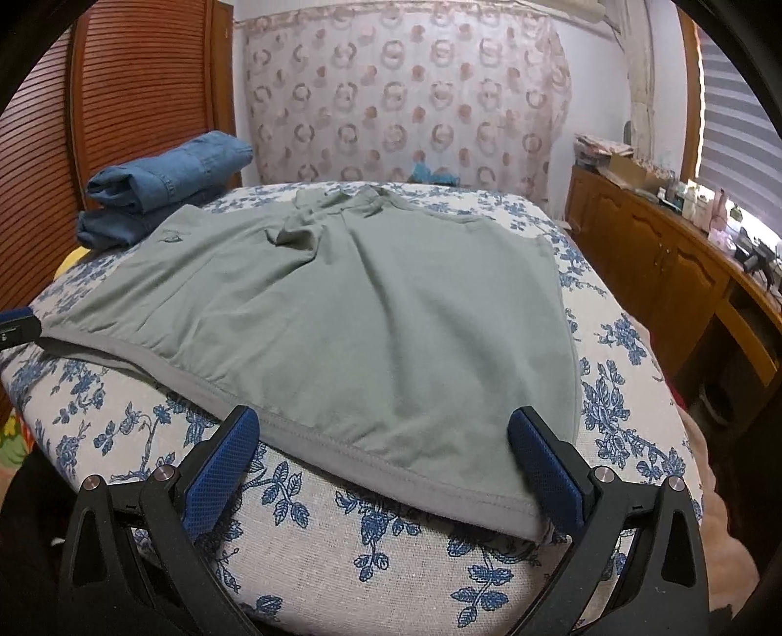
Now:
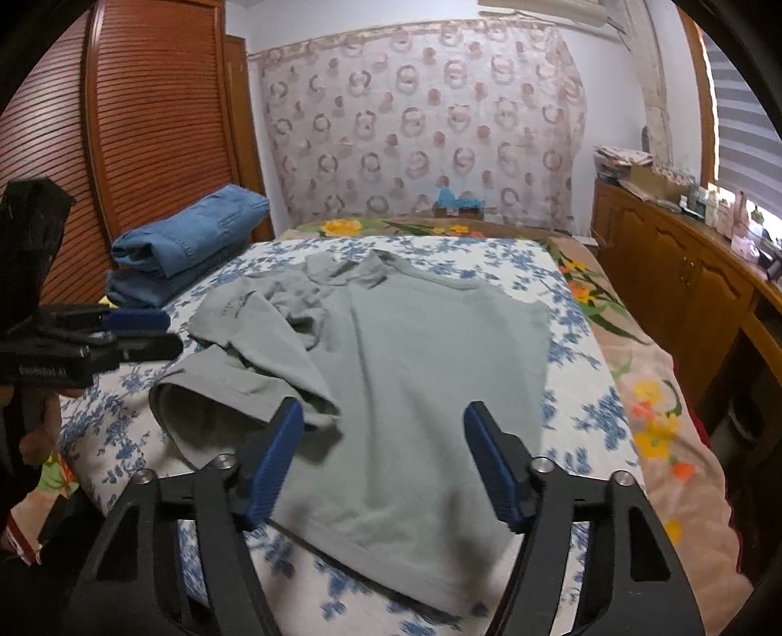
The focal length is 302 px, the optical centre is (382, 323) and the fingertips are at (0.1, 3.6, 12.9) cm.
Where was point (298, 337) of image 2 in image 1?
[293, 252]
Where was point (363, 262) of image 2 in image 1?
[358, 195]
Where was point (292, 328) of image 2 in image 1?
[285, 245]
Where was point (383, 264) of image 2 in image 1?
[379, 197]
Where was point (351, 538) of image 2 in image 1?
[384, 456]
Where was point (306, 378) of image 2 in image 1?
[305, 289]
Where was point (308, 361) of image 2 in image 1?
[306, 273]
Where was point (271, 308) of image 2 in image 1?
[258, 231]
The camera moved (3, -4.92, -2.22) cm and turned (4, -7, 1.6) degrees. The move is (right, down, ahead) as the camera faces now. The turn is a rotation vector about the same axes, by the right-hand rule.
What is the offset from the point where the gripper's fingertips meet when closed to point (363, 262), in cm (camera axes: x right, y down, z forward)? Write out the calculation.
In image 1: (358, 195)
Lens distortion: too large to triangulate
Depth ≈ 34.4 cm
Right of the camera ≈ -2.1 cm
Down from the camera ≈ -7.1 cm
From the fingertips = (right, down, depth) − fingertips = (-2.1, -7.1, 34.4) − (0.1, 3.6, 12.9) = (-2.2, -10.7, 21.5) cm
Between the fingers? no
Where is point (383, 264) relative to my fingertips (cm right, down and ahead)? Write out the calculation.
In image 1: (379, 197)
Lens distortion: too large to triangulate
Depth ≈ 33.2 cm
Right of the camera = (x − centre x) × depth / focal length = (383 − 382) × 33.2 / 302 = 0.1 cm
Down from the camera = (y − centre y) × depth / focal length = (264 − 323) × 33.2 / 302 = -6.5 cm
From the fingertips = (right, down, depth) − fingertips = (0.1, -6.5, 33.2) − (0.1, 3.6, 12.9) = (0.0, -10.1, 20.3) cm
Between the fingers? no
